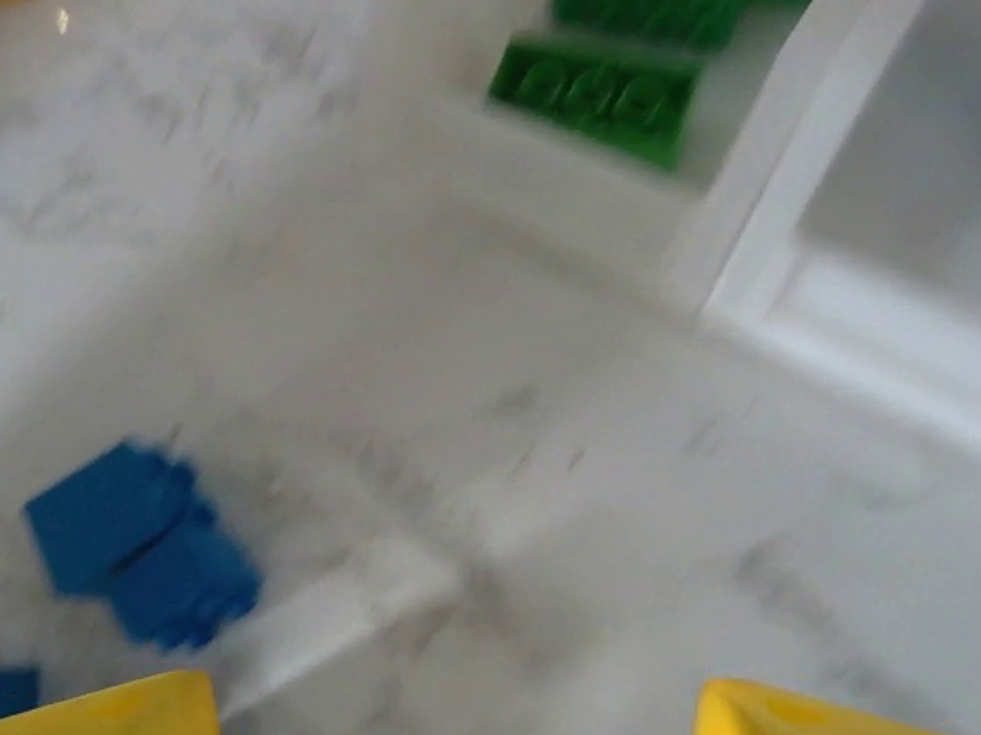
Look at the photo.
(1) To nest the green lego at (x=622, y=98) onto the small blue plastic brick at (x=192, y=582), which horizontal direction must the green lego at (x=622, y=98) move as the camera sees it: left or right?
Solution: left
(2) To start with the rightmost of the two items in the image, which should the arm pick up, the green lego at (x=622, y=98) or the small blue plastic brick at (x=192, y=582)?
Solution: the green lego
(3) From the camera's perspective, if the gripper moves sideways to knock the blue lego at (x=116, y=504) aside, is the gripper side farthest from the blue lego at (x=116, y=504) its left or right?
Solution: right
